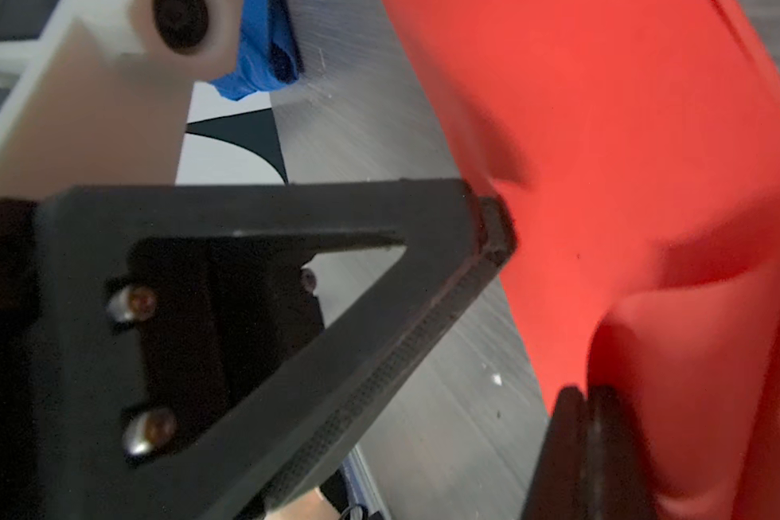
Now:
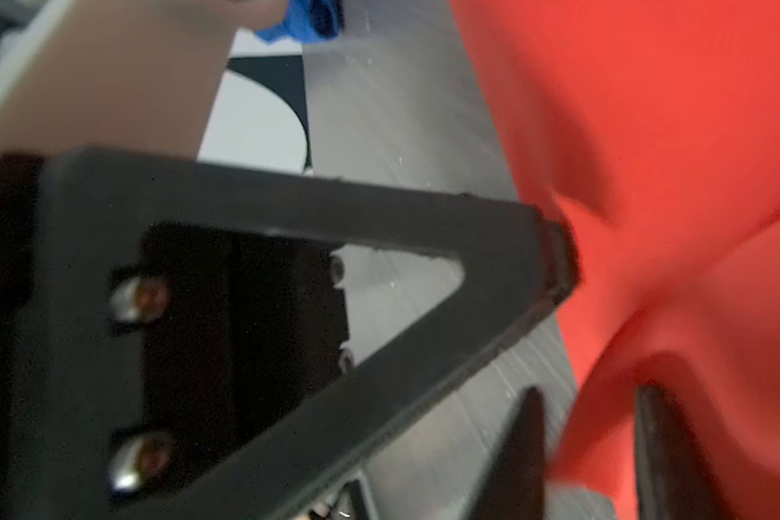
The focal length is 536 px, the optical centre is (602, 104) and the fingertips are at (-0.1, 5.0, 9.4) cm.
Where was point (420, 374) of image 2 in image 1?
[380, 328]
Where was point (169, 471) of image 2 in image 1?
[175, 439]
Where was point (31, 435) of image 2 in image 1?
[53, 422]
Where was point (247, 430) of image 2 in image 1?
[236, 396]
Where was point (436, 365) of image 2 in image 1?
[393, 319]
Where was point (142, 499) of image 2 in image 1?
[154, 460]
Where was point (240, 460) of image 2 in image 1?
[233, 418]
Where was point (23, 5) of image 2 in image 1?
out of view
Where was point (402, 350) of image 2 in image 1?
[362, 311]
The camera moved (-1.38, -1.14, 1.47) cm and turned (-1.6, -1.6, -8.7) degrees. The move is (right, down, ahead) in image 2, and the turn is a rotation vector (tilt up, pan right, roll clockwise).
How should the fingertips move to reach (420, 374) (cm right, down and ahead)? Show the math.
In image 1: (380, 328)
Lens distortion: small
With the camera's turn undone = (380, 328) rotated by (1.6, 1.6, 8.7) degrees = (370, 274)
Parallax in y = 274 - 374 = -100 px
Pixels from centre = 274 - 104 = 170 px
Depth = (focal length · move down - pixels from centre · move ahead) / parallax = (536 · (-1.14) - 170 · 1.47) / (-100) = (-611.04 - 249.9) / (-100) = -860.94 / (-100) = 8.6 cm
Right of the camera ≈ -2.9 cm
Down from the camera ≈ 4.1 cm
From the fingertips = (right, down, depth) - fingertips = (-2.9, 4.1, 8.6) - (-0.1, 5.0, 9.4) = (-2.8, -0.9, -0.8) cm
Would closing now pinch that exact spot? maybe
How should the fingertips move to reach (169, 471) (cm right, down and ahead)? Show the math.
In image 1: (175, 439)
Lens distortion: small
With the camera's turn undone = (175, 439) rotated by (1.6, 1.6, 8.7) degrees = (162, 347)
Parallax in y = 347 - 471 = -124 px
Pixels from centre = 347 - 104 = 243 px
Depth = (focal length · move down - pixels from centre · move ahead) / parallax = (536 · (-1.14) - 243 · 1.47) / (-124) = (-611.04 - 357.21) / (-124) = -968.25 / (-124) = 7.8 cm
Right of the camera ≈ -6.3 cm
Down from the camera ≈ 5.0 cm
From the fingertips = (right, down, depth) - fingertips = (-6.3, 5.0, 7.8) - (-0.1, 5.0, 9.4) = (-6.2, 0.0, -1.6) cm
Would closing now pinch that exact spot? no
